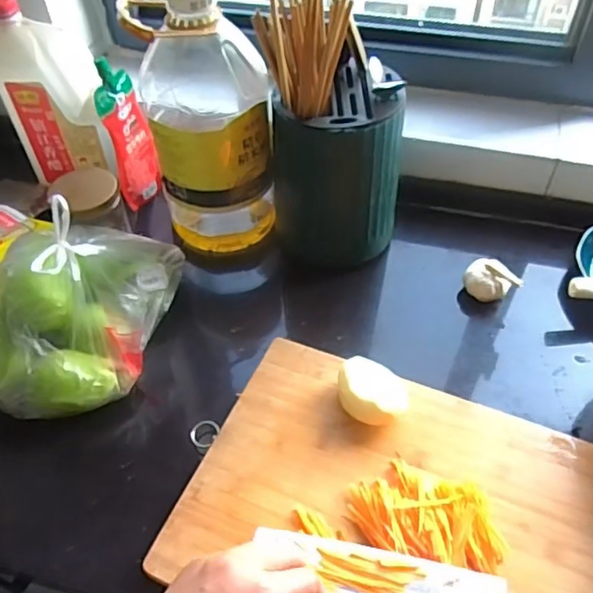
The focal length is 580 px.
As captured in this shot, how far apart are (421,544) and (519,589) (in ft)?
0.29

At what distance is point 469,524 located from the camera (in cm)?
49.7

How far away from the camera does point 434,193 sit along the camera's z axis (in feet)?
2.65

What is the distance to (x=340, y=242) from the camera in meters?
0.70

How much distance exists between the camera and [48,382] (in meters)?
0.57

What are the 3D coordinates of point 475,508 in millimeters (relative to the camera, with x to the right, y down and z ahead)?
(156, 185, 506)

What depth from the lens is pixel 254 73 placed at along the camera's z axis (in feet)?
2.07

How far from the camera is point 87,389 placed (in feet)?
1.90

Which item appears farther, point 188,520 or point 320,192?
point 320,192

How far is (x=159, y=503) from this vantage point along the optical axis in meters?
0.56

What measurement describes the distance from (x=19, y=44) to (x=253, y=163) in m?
0.32

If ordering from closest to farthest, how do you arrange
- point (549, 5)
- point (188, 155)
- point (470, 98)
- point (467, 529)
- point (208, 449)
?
1. point (467, 529)
2. point (208, 449)
3. point (188, 155)
4. point (549, 5)
5. point (470, 98)

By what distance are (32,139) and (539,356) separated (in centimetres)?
69.8

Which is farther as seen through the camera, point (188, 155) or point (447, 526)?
point (188, 155)

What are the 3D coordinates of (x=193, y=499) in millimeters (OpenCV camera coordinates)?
(-95, 186, 534)

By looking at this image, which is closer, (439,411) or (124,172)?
(439,411)

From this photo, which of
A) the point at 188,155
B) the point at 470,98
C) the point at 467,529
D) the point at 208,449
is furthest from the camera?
the point at 470,98

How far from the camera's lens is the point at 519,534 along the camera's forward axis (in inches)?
20.22

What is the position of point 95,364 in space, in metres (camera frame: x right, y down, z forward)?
(-0.202, 0.069, 0.583)

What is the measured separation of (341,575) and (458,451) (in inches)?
7.50

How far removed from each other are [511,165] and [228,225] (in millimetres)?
385

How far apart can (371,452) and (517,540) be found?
147 millimetres

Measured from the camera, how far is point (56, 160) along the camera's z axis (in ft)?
2.60
